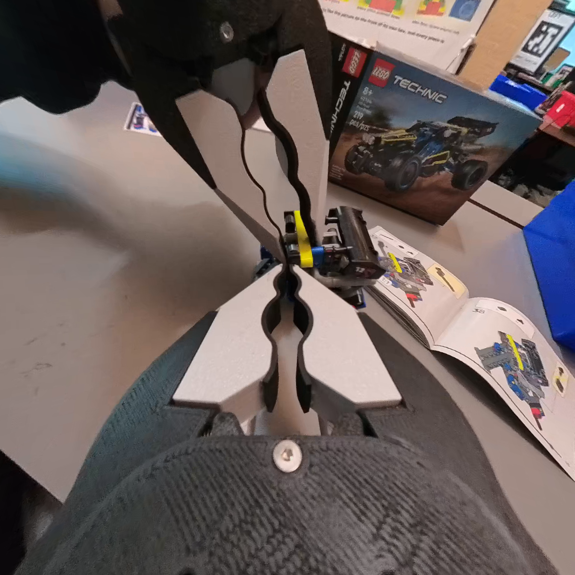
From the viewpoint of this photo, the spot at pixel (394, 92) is 0.26 metres away.
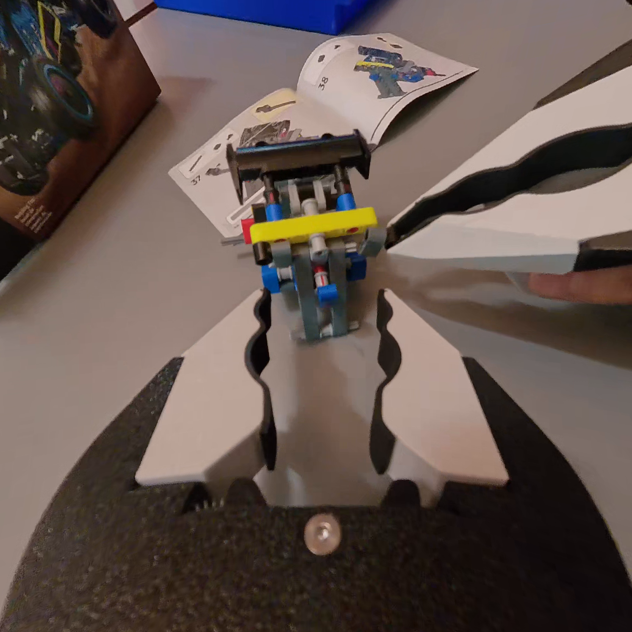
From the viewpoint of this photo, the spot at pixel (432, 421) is 0.07 metres away.
